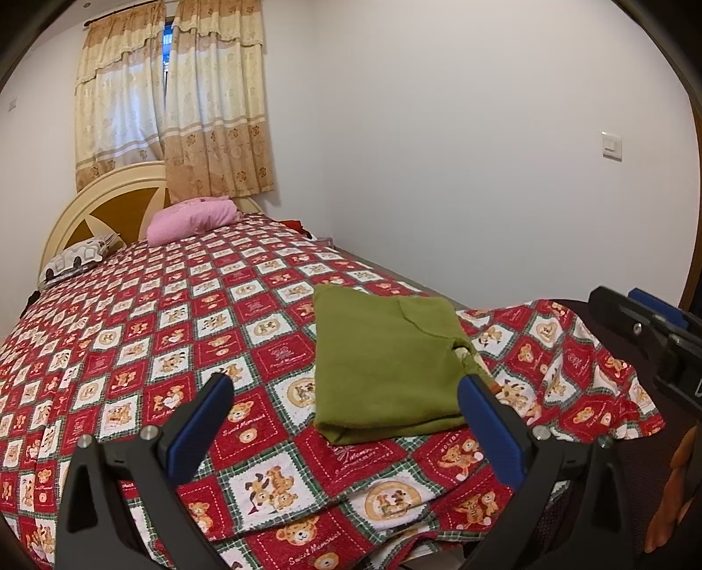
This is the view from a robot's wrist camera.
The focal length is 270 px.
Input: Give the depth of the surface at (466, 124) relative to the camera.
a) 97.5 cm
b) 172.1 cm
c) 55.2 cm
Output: a)
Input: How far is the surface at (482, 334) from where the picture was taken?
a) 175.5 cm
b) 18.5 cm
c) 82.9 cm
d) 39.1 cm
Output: d)
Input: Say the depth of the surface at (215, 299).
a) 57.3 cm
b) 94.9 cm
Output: a)
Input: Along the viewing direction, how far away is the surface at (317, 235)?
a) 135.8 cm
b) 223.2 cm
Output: b)
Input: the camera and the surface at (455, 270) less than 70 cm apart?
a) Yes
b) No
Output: b)
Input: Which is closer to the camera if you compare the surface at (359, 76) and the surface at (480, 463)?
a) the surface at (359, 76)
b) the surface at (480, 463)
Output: b)
